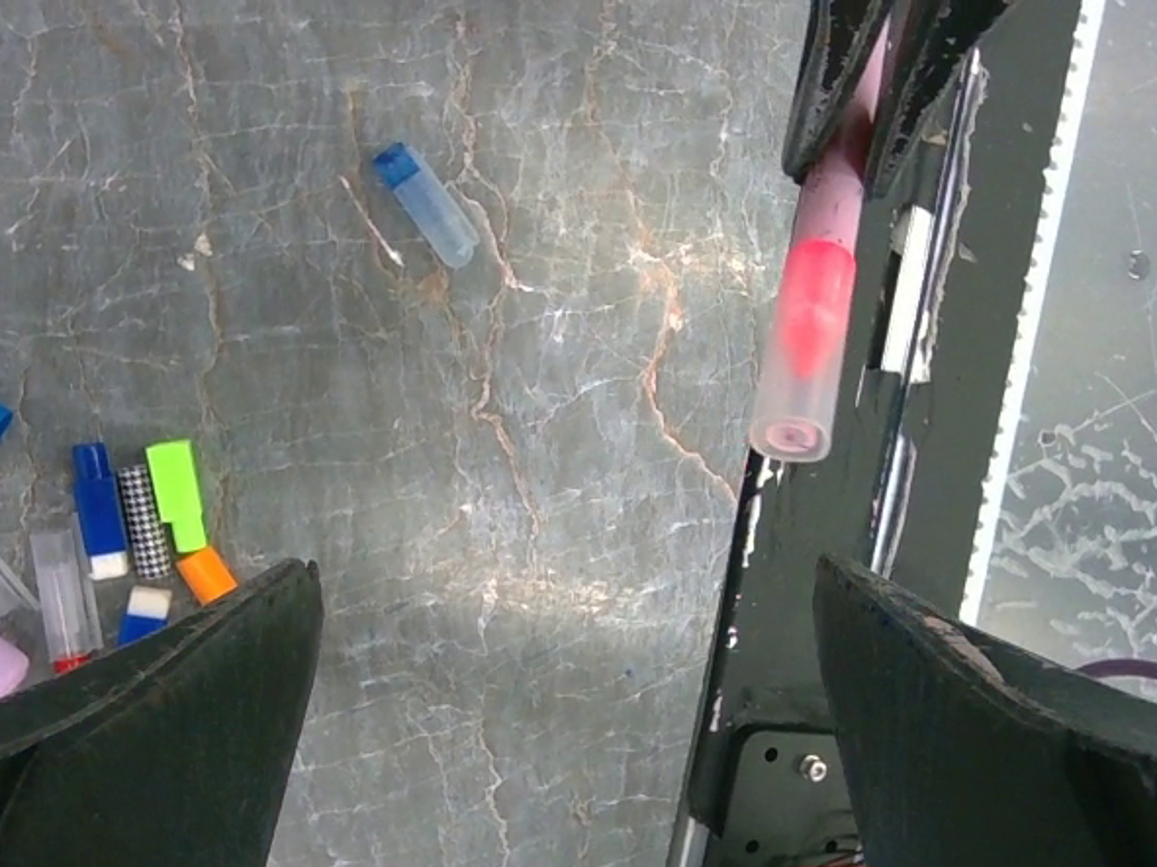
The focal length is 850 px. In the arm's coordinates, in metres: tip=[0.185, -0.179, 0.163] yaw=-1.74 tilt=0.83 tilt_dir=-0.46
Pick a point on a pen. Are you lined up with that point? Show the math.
Pen: at (807, 323)
Where the gripper would land if lowered straight down: (437, 487)
Gap right in the picture ≈ 0.037 m
Gap up in the picture ≈ 0.043 m
Picture right, in the arm's axes = (cos(yaw), sin(yaw)) = (cos(-1.74), sin(-1.74)) = (-0.168, -0.986)
Picture up, in the arm's axes = (-sin(yaw), cos(yaw)) = (0.986, -0.168)
Move = gap right × picture right + gap up × picture up = 0.037 × (-0.168, -0.986) + 0.043 × (0.986, -0.168) = (0.036, -0.044) m
New position = tip + move = (0.185, -0.179) + (0.036, -0.044) = (0.221, -0.223) m
Length of the move = √(0.036² + (-0.044)²) = 0.057 m
Lined up (within 0.02 m)? 0.057 ≥ 0.02, so no
